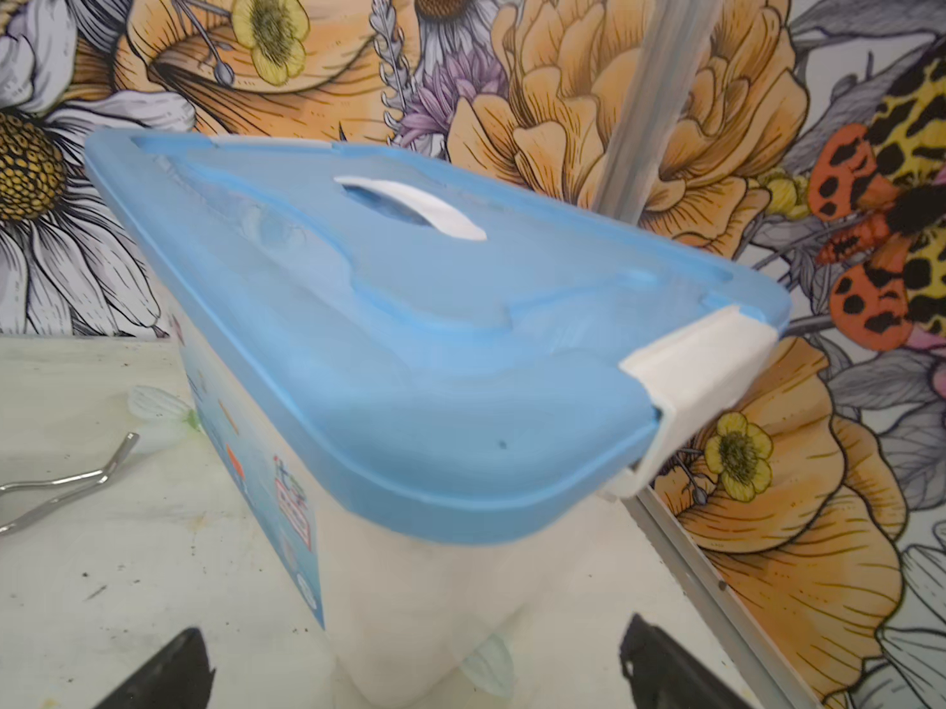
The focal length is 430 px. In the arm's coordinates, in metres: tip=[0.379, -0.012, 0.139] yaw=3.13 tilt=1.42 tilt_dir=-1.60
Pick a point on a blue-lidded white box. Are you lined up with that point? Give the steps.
Blue-lidded white box: pixel (447, 346)
Where the gripper would land, going straight down: (423, 645)
Error right in the image: about 0.001 m
Error up in the image: about 0.053 m
Image right, in the arm's axes = (cos(yaw), sin(yaw)) = (cos(3.13), sin(3.13)) = (-1.000, 0.012)
Image up, in the arm's axes = (-sin(yaw), cos(yaw)) = (-0.012, -1.000)
Move = error right * image right + error up * image up = 0.001 * (-1.000, 0.012) + 0.053 * (-0.012, -1.000) = (-0.002, -0.053) m
Target = tip + move = (0.379, -0.012) + (-0.002, -0.053) = (0.377, -0.065) m
Distance to move = sqrt((-0.002)^2 + (-0.053)^2) = 0.053 m
Lined up (within 0.02 m)? 0.053 >= 0.02, so no
